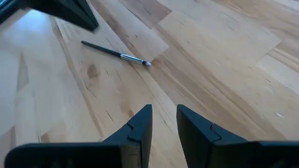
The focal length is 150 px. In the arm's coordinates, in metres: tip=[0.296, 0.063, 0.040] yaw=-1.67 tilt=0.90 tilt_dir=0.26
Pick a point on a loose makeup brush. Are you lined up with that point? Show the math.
Loose makeup brush: at (114, 52)
Where the gripper would land if lowered straight down: (184, 124)
Error right in the image ~ -0.094 m
Error up in the image ~ 0.114 m
Image right, in the arm's axes = (cos(yaw), sin(yaw)) = (cos(-1.67), sin(-1.67)) = (-0.099, -0.995)
Image up, in the arm's axes = (-sin(yaw), cos(yaw)) = (0.995, -0.099)
Move = error right * image right + error up * image up = -0.094 * (-0.099, -0.995) + 0.114 * (0.995, -0.099) = (0.123, 0.082) m
Goal = tip + move = (0.296, 0.063) + (0.123, 0.082) = (0.419, 0.145) m
Distance to move = sqrt(0.123**2 + 0.082**2) = 0.148 m
Lined up (within 0.02 m)? 0.148 >= 0.02, so no
